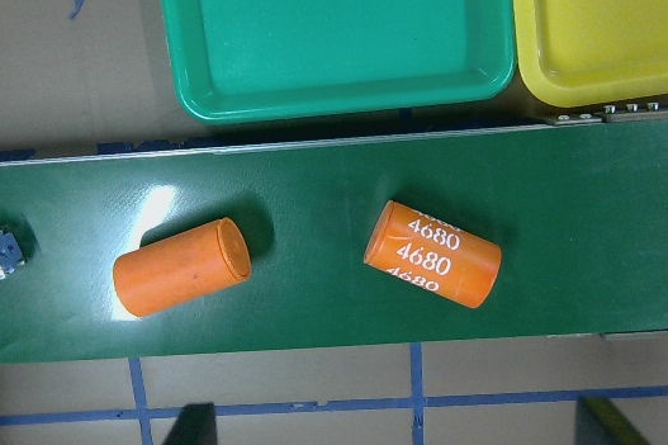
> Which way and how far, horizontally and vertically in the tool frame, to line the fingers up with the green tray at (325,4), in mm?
Left 30 mm; up 172 mm
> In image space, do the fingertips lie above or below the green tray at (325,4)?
Below
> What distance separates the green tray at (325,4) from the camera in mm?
About 442 mm
